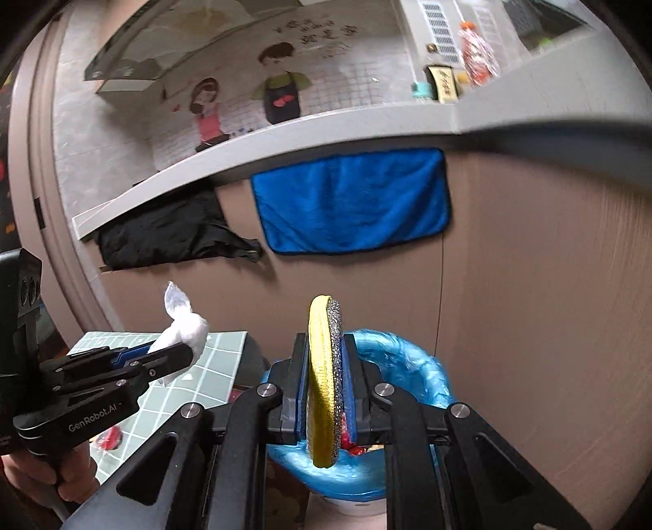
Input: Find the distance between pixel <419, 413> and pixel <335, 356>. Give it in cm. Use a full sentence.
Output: The real-world distance between pixel <419, 413> and pixel <335, 356> is approximately 4.8 centimetres.
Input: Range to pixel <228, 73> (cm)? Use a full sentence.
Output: The camera sees pixel <228, 73> at a depth of 79.3 centimetres.
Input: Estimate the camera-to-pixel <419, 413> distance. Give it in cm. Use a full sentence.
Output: The camera is separated from pixel <419, 413> by 6.4 centimetres.
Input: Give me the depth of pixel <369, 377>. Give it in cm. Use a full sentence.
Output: From where the picture was taken, pixel <369, 377> is about 8.7 centimetres away.
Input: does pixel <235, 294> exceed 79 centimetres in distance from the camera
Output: Nope
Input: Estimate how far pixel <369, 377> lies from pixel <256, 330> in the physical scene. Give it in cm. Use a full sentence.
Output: The Euclidean distance from pixel <256, 330> to pixel <369, 377> measures 59.1 centimetres.
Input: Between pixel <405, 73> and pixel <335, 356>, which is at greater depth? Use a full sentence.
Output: Of pixel <405, 73> and pixel <335, 356>, the one sitting further away is pixel <405, 73>.
